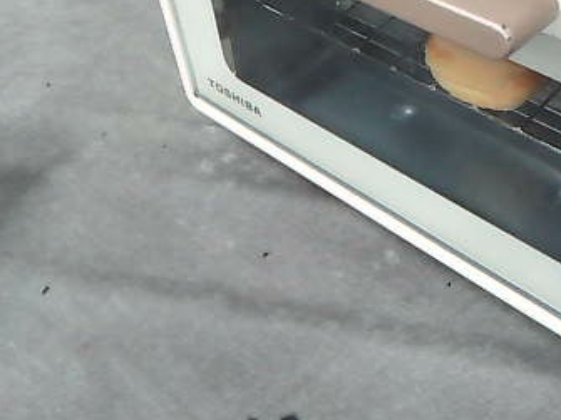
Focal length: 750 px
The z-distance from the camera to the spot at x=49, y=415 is 14 in.
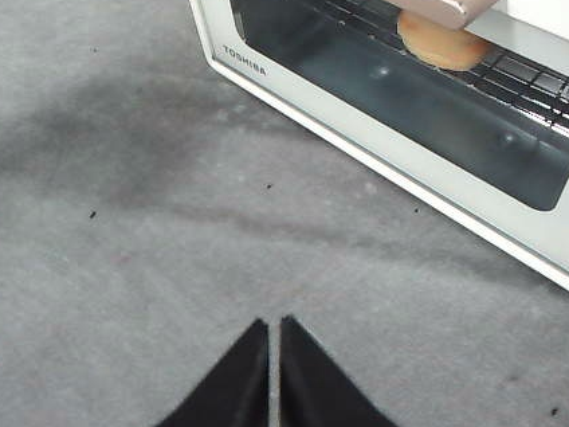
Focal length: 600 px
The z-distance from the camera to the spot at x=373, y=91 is 15 in.
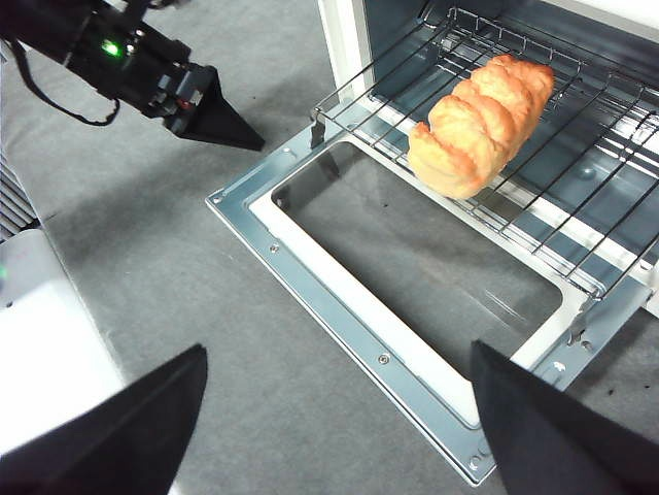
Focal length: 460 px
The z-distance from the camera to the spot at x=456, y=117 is 11 in.
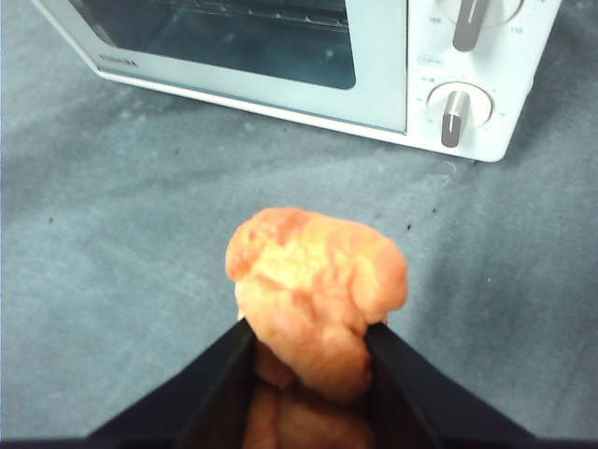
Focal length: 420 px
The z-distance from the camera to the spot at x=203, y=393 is 3 in.
